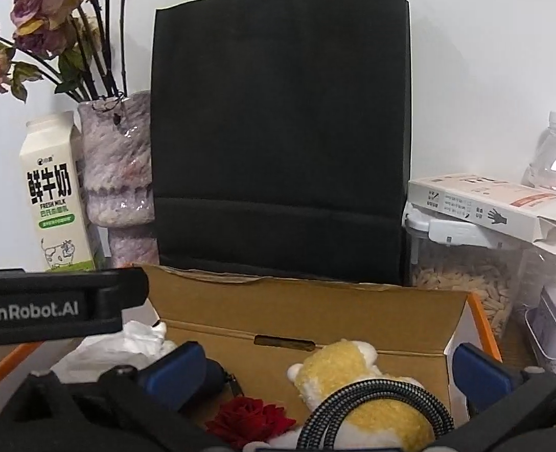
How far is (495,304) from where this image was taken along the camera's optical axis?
290mm

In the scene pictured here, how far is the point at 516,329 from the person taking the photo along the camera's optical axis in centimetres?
32.2

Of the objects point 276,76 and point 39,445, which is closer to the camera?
point 39,445

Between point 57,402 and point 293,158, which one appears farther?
point 293,158

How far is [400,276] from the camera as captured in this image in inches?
12.22

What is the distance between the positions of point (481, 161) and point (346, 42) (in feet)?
0.659

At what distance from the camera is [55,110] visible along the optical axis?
58.5 cm

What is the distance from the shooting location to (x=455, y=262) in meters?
0.300

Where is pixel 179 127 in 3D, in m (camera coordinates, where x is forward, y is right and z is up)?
(0.357, -0.098, 0.097)

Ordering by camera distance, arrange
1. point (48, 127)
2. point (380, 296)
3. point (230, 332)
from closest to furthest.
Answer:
point (380, 296), point (230, 332), point (48, 127)

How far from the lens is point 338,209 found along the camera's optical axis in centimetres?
31.3

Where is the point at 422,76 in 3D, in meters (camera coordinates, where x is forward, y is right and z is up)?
(0.356, 0.146, 0.160)

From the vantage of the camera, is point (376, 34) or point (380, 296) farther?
point (380, 296)

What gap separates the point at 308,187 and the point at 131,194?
0.678 ft

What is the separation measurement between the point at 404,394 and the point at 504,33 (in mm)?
356

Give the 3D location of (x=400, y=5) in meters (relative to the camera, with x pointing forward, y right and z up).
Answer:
(0.234, 0.083, 0.164)

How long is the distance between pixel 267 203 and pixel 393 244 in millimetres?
117

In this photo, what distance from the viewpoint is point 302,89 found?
0.971 feet

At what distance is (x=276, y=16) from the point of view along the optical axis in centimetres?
28.8

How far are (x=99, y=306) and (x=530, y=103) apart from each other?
1.336 feet

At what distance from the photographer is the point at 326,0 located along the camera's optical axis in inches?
10.38

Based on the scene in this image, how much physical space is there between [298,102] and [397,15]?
108mm

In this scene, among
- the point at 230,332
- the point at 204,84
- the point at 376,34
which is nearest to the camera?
the point at 376,34
